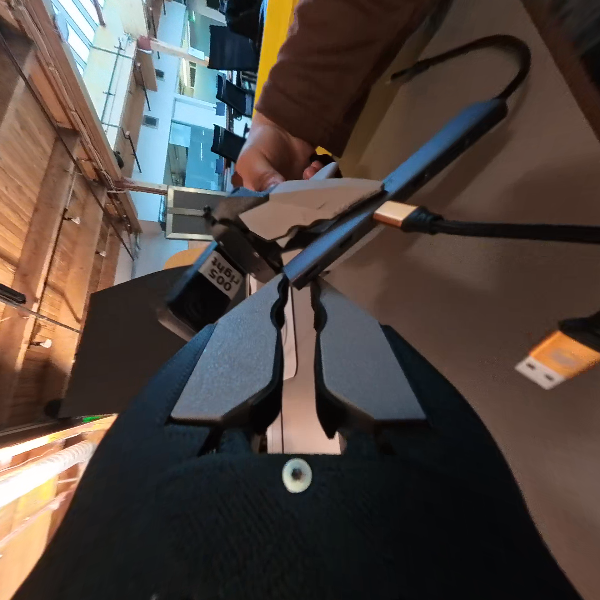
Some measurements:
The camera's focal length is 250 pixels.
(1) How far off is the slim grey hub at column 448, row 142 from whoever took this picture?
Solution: 0.115 m
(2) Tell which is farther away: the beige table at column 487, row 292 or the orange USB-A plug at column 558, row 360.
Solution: The beige table
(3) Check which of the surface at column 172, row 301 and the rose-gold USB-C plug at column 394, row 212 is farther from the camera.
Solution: The surface at column 172, row 301
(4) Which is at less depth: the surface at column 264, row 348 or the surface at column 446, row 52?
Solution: The surface at column 264, row 348
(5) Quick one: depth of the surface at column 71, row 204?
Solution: 4.588 m
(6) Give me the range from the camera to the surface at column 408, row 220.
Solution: 0.101 m
